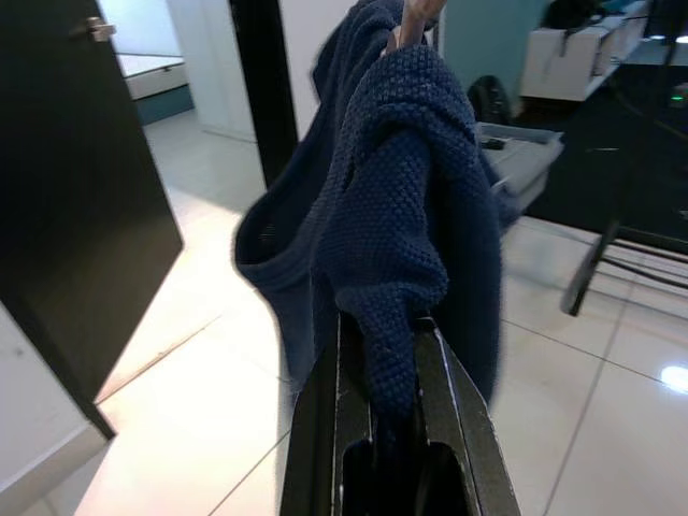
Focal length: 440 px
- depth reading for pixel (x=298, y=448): 65 millimeters.
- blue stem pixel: Not in frame.
